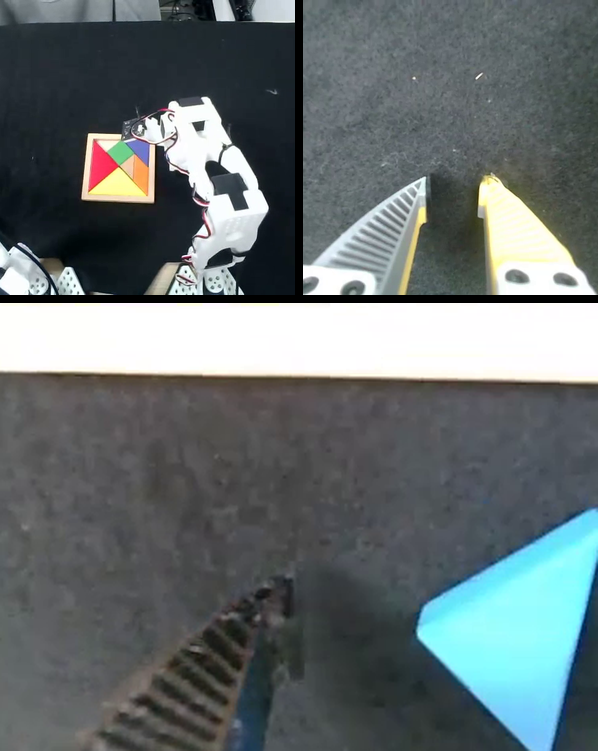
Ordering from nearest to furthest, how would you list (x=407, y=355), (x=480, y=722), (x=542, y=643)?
(x=407, y=355) < (x=542, y=643) < (x=480, y=722)

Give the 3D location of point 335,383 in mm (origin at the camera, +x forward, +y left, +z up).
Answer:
(109, -6, 22)

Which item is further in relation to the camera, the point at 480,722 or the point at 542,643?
the point at 480,722

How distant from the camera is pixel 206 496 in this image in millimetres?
126

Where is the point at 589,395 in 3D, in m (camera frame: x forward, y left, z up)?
(0.102, -0.042, 0.019)

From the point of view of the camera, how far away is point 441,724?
0.468 feet

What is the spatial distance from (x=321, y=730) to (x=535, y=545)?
6.3 centimetres

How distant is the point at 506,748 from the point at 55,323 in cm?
11.2

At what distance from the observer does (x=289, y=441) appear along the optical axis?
116mm

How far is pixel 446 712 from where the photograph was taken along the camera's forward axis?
0.141 metres

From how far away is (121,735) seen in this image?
0.310 feet

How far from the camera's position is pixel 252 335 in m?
0.102

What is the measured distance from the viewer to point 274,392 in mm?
112

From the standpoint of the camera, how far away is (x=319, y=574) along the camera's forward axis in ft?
0.424

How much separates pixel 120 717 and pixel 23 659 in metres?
0.069

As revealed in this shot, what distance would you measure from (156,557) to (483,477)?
6.1 cm

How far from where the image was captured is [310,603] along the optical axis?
133mm

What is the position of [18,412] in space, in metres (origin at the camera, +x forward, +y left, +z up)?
(0.125, 0.047, 0.019)

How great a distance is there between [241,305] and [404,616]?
0.062m

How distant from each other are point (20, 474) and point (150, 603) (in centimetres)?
3.3

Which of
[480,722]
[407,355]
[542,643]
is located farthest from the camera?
[480,722]

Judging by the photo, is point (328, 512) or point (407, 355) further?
point (328, 512)
